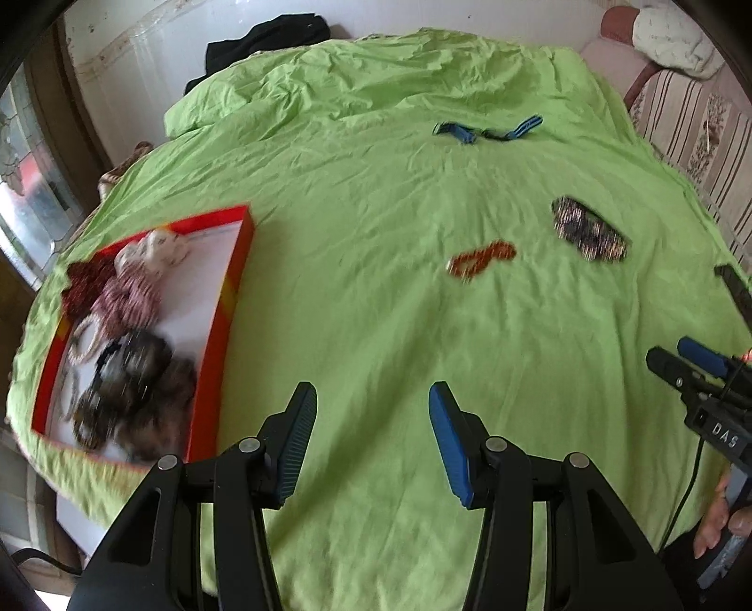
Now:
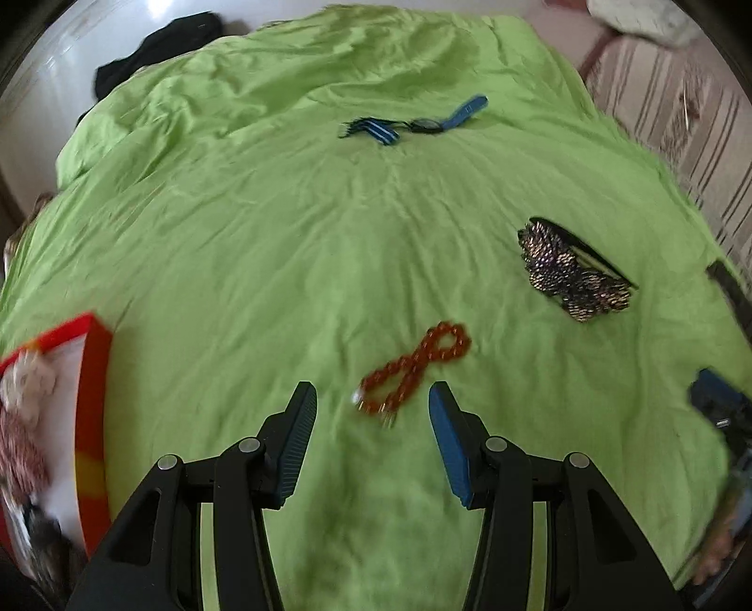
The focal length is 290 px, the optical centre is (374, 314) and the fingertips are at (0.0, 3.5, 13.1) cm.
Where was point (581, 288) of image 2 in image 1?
[589, 234]
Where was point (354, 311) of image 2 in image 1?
[448, 226]
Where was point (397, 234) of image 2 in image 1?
[475, 192]
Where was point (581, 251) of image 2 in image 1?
[594, 216]
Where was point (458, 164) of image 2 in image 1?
[517, 162]
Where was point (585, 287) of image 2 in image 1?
[592, 233]
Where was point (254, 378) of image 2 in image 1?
[383, 249]
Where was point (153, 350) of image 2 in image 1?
[301, 233]
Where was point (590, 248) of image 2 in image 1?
[601, 218]
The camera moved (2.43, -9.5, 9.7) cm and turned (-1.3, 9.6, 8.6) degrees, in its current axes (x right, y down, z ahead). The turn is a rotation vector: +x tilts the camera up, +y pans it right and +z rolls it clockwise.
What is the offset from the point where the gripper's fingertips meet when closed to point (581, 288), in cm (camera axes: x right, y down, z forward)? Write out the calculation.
In image 1: (589, 234)
Lens distortion: too large to triangulate
Depth ≈ 15.8 cm
Right of the camera ≈ 13.9 cm
Down from the camera ≈ -1.7 cm
Offset = (right, down, depth) − fingertips = (13.9, -1.7, 15.8) − (0.0, 3.5, 13.1) = (13.9, -5.2, 2.7) cm
Would the fingertips close on that exact spot? no
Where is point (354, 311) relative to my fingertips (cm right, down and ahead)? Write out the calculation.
In image 1: (448, 226)
Lens distortion: too large to triangulate
Depth ≈ 17.0 cm
Right of the camera = (x − centre x) × depth ÷ focal length = (354 − 374) × 17.0 ÷ 290 = -1.2 cm
Down from the camera = (y − centre y) × depth ÷ focal length = (311 − 314) × 17.0 ÷ 290 = -0.2 cm
Offset = (right, down, depth) − fingertips = (-1.2, -0.2, 17.0) − (0.0, 3.5, 13.1) = (-1.2, -3.7, 3.9) cm
Would the fingertips close on that exact spot? no
